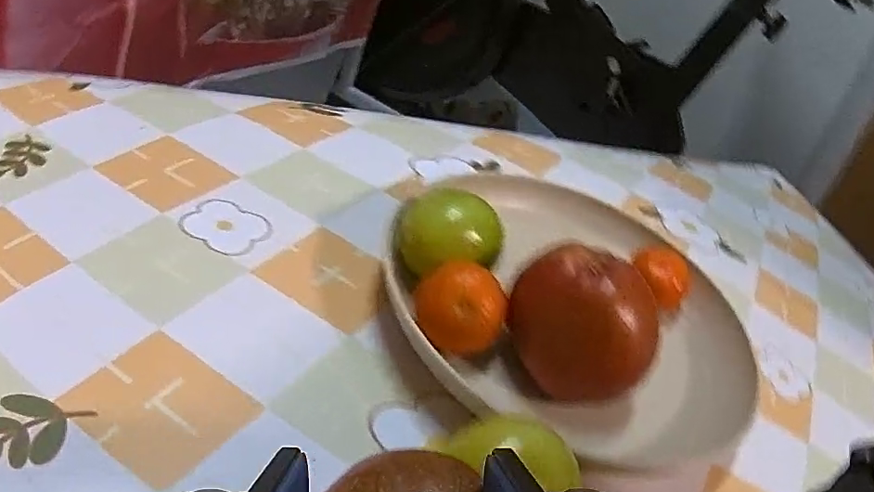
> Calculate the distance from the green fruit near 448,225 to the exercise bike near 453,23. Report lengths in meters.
1.141
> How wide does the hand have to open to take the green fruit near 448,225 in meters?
0.048
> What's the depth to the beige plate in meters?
0.311
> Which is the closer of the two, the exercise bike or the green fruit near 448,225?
green fruit
